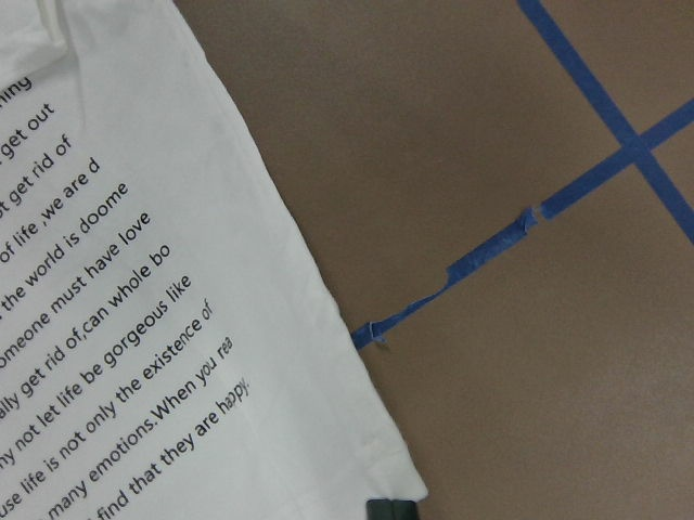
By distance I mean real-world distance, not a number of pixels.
Q1. How much distance lies between pixel [371, 199] and pixel [452, 464], point to point?
A1. Approximately 0.151 meters.

Q2. How far is pixel [311, 275] located from pixel [36, 111]?
A2. Approximately 0.195 meters.

Q3. depth of pixel [311, 275]
A3. Approximately 0.275 meters.

Q4. Are the camera and pixel [371, 199] less than 0.11 meters apart? Write 1 for yes and 0 for no.
A4. 0

Q5. Camera-to-pixel [90, 186] range?
A5. Approximately 0.291 meters.

Q6. Tell me the distance from the camera to pixel [36, 111].
A6. Approximately 0.299 meters.

Q7. Where along the depth axis is pixel [425, 411], counting from the camera?
A7. Approximately 0.275 meters.

Q8. depth from camera for pixel [522, 34]
A8. Approximately 0.270 meters.

